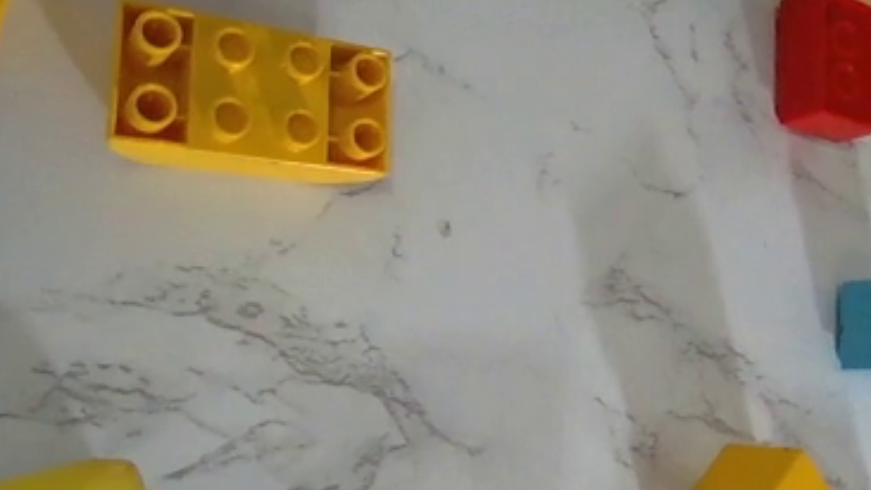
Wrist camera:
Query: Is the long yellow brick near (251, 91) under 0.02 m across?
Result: No
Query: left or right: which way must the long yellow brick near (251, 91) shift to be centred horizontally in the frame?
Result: Right
